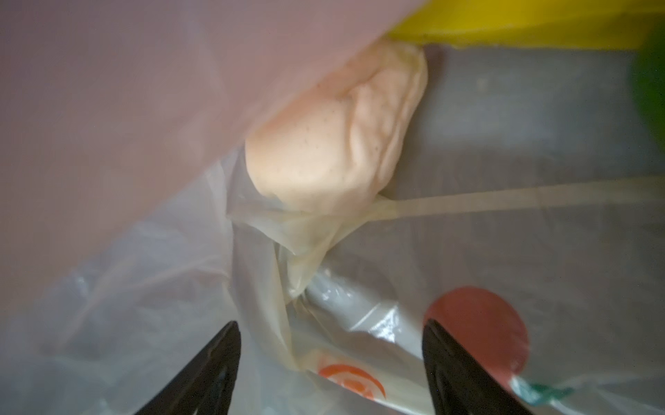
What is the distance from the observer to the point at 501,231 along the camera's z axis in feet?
0.339

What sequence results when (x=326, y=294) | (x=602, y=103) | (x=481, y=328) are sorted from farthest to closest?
1. (x=326, y=294)
2. (x=481, y=328)
3. (x=602, y=103)

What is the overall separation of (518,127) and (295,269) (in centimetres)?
13.3

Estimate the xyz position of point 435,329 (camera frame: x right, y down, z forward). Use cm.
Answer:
(3.8, 4.3, 8.4)

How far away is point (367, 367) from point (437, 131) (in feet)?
0.403

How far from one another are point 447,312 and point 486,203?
5.3 centimetres

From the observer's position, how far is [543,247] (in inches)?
3.82

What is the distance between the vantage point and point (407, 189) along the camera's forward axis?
4.75 inches

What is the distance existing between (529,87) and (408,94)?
0.053 meters

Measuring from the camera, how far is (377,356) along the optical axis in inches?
5.12

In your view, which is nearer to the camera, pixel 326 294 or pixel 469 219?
pixel 469 219

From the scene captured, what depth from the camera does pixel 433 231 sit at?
0.116 m

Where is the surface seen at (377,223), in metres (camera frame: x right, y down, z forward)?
(0.027, 0.011, 0.128)

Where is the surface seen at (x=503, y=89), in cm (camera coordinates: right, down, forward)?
(7.6, -4.6, 10.1)

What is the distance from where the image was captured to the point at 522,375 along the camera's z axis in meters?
0.101

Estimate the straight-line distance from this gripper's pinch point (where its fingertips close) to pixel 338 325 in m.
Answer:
0.051

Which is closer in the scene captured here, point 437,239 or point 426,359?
point 426,359

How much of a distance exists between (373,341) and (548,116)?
0.130 metres

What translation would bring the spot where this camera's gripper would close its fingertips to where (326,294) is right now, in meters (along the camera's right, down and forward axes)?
(0.000, 0.003, 0.050)

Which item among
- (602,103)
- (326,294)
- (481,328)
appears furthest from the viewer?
(326,294)

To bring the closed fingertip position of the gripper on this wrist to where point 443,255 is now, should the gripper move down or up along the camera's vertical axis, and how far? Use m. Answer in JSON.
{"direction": "up", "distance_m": 0.026}

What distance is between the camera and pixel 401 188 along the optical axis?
0.122 m

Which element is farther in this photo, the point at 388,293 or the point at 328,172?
the point at 388,293

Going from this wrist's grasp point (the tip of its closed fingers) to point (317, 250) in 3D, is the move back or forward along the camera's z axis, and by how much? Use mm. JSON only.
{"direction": "forward", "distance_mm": 49}

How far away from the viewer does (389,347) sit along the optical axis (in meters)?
0.127

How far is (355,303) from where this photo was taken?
5.37 inches
